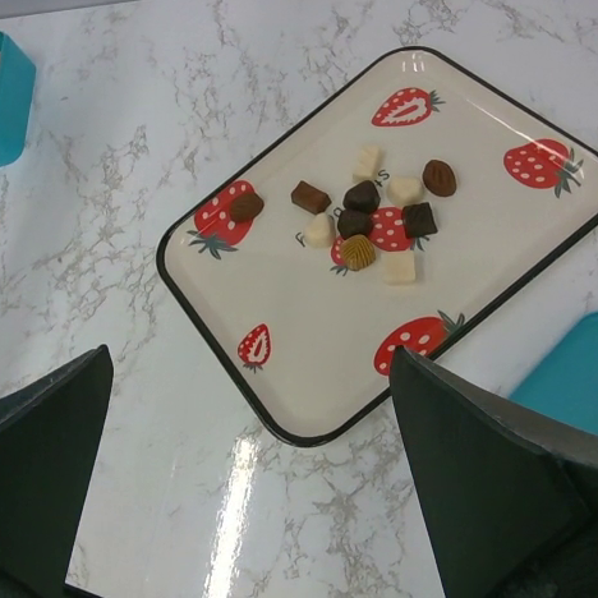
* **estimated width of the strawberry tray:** 14.0 inches
